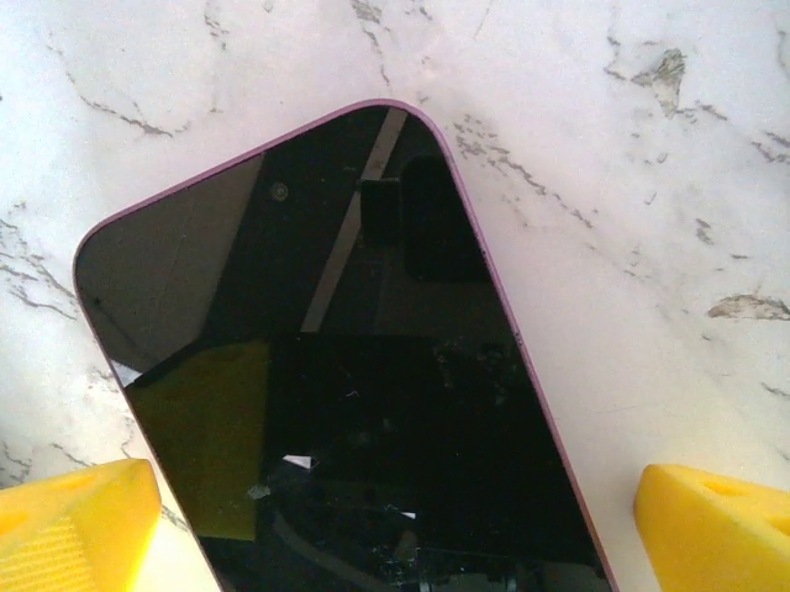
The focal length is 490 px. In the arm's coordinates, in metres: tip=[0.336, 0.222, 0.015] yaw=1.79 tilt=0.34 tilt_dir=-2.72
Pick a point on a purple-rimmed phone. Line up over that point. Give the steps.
Purple-rimmed phone: pixel (333, 370)
Spot straight below the gripper: (397, 487)
Gap right in the image ≈ -0.011 m
Gap up in the image ≈ 0.024 m
Image right, in the arm's axes = (cos(yaw), sin(yaw)) = (cos(1.79), sin(1.79)) = (-0.217, 0.976)
Image up, in the arm's axes = (-sin(yaw), cos(yaw)) = (-0.976, -0.217)
Move = gap right × image right + gap up × image up = -0.011 × (-0.217, 0.976) + 0.024 × (-0.976, -0.217) = (-0.021, -0.016) m
New position = tip + move = (0.336, 0.222) + (-0.021, -0.016) = (0.315, 0.206) m
Distance to move = √((-0.021)² + (-0.016)²) = 0.026 m
Lined up before the move (within 0.02 m)? 0.026 ≥ 0.02, so no
